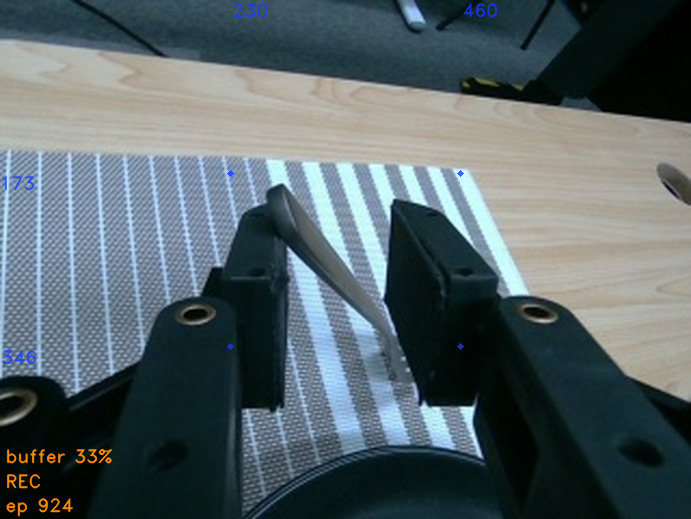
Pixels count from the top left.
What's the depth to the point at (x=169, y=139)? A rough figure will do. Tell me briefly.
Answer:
0.25 meters.
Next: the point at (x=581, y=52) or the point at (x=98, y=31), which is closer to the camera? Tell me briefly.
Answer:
That would be the point at (x=98, y=31).
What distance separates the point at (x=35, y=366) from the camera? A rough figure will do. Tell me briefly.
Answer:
0.17 meters, roughly.
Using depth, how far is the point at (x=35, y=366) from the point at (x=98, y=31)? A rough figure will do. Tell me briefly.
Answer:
The distance is about 1.26 meters.
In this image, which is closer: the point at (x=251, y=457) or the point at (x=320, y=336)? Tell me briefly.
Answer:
The point at (x=251, y=457) is nearer.
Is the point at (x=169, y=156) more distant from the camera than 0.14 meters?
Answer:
yes
